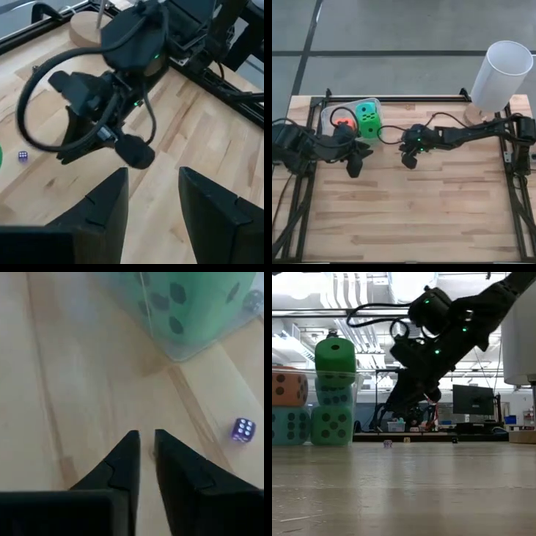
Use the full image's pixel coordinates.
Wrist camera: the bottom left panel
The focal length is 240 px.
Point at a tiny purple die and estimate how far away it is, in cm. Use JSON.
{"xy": [243, 430], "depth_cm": 16.7}
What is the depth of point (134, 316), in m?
0.234
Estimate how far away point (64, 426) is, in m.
0.200
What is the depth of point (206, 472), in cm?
6.8
